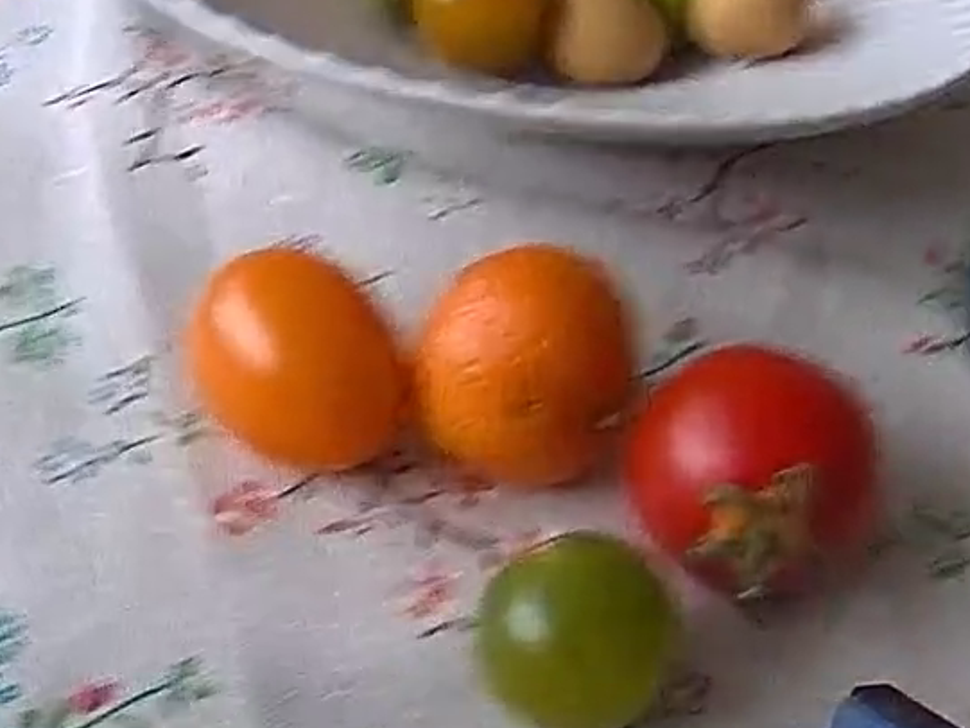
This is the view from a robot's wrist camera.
From this view, does the round orange located at <522, 361> appear narrower than 0.02 meters? (yes/no)
=> No.
To move the round orange located at <522, 361> onto the spot where the large red tomato located at <752, 458> is, which way and how far in camera left/right, up/down and forward/back?
=> 0.031 meters to the right, 0.013 meters down, 0.011 meters back.
